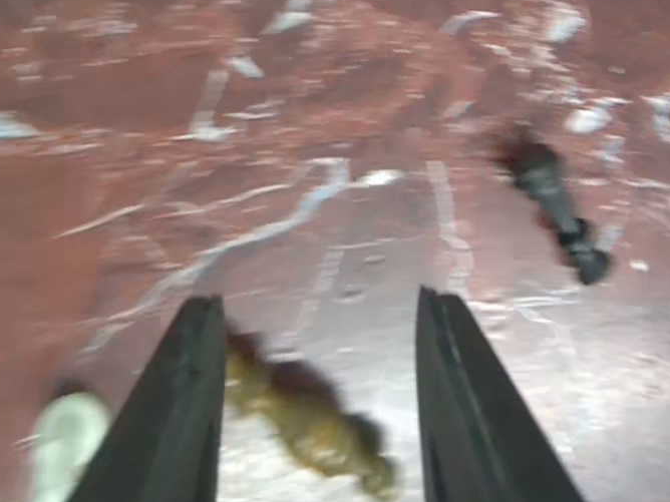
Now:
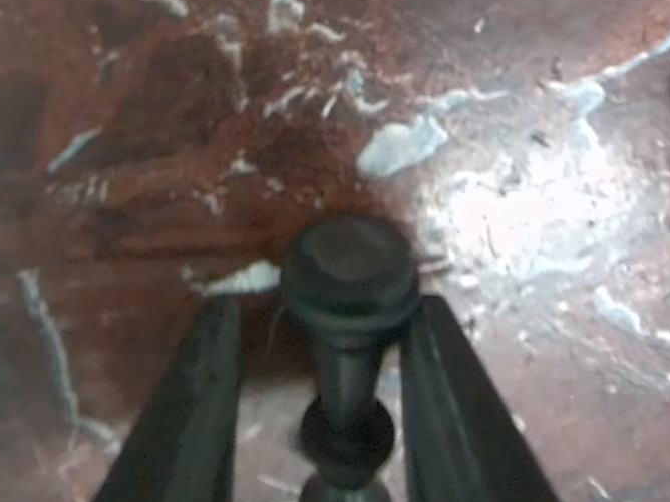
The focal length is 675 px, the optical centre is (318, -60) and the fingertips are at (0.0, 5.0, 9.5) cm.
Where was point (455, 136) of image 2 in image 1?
[611, 118]
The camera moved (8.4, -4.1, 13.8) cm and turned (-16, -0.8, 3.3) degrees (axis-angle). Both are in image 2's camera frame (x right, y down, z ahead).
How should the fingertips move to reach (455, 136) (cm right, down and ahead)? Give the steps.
Same point in image 1: (611, 118)
Lens distortion: small
With the camera's turn undone = (611, 118) rotated by (16, 0.8, -3.3) degrees = (618, -91)
Parallax in y = -91 - 136 = -227 px
Pixels from centre = -91 - (-60) = -31 px
Depth = (focal length * move down - pixels from centre * move ahead) / parallax = (675 * (-4.1) - (-31) * 13.8) / (-227) = (-2767.5 - (-427.8)) / (-227) = -2339.7 / (-227) = 10.3 cm
Right of the camera ≈ 2.1 cm
Down from the camera ≈ 2.8 cm
From the fingertips = (right, down, depth) - fingertips = (2.1, 2.8, 10.3) - (0.0, 5.0, 9.5) = (2.1, -2.2, 0.8) cm
Would closing now pinch that exact spot? no
